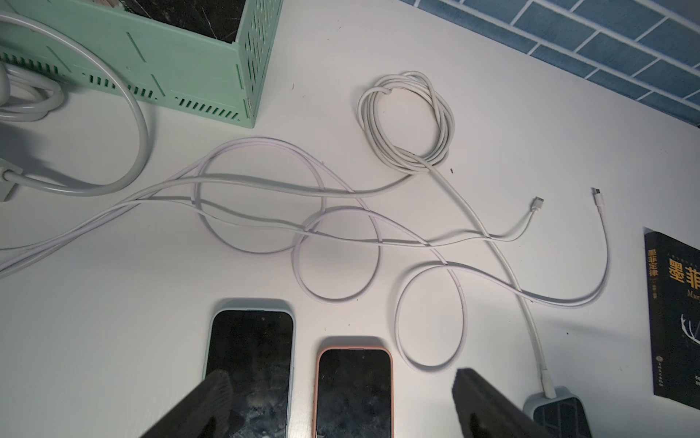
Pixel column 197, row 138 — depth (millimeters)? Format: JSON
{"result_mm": 253}
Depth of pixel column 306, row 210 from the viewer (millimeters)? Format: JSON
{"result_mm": 262}
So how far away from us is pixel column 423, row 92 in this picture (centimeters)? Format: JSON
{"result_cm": 33.1}
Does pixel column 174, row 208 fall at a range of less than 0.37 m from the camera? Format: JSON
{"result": true}
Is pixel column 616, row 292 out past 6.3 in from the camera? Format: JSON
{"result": true}
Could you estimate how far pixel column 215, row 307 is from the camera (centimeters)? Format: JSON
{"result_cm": 22.2}
